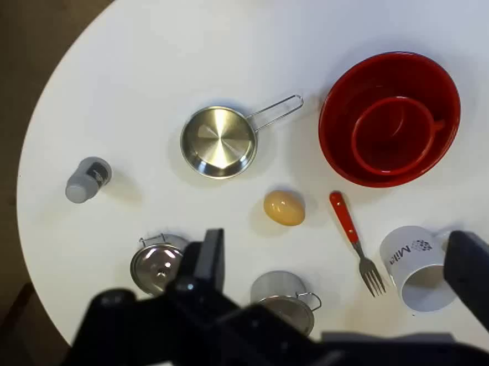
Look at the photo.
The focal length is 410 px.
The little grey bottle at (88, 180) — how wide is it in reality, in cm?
4.3 centimetres

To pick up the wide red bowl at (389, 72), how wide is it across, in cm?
16.4 centimetres

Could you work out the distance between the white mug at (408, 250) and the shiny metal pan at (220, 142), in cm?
29.8 centimetres

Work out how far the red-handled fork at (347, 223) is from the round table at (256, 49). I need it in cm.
27.3 centimetres

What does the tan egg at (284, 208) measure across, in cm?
6.1 centimetres

